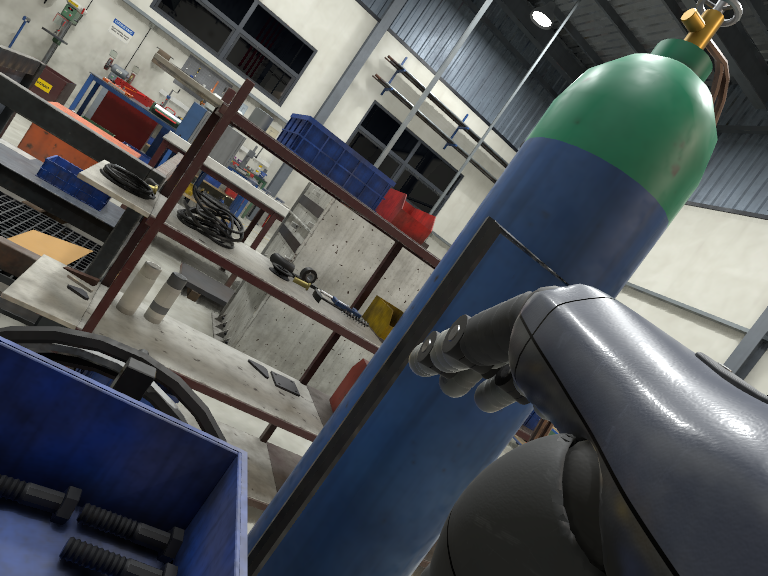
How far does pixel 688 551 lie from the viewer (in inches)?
2.62

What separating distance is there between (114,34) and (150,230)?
31.859ft

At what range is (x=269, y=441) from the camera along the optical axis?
2.658 metres

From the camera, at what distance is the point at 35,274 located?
66.64 inches

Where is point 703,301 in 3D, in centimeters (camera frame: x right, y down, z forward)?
(497.7, 21.0, 806.6)

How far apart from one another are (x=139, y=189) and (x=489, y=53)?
11.664 metres

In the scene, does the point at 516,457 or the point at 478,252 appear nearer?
the point at 516,457

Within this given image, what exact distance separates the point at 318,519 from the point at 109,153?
199.0 centimetres

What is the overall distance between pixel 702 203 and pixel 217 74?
9204 millimetres

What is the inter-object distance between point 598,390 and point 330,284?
3.222 meters

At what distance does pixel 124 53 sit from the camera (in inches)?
367.94

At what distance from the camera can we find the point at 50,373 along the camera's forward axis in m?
0.500

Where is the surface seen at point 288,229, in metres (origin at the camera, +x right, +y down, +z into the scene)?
(-0.668, -0.409, 3.623)

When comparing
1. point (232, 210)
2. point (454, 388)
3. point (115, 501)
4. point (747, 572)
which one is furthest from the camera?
point (232, 210)

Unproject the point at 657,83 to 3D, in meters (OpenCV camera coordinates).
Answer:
(0.355, -0.265, 0.672)

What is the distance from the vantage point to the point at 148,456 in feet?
1.787

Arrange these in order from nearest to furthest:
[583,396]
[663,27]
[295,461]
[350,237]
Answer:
[583,396]
[295,461]
[350,237]
[663,27]

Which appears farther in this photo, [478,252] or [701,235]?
[701,235]

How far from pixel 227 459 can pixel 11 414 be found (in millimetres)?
211

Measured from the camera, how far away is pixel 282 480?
219.1cm

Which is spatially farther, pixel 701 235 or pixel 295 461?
pixel 701 235

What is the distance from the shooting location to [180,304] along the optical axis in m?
3.646

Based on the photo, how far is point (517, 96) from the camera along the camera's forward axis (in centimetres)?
1222.1
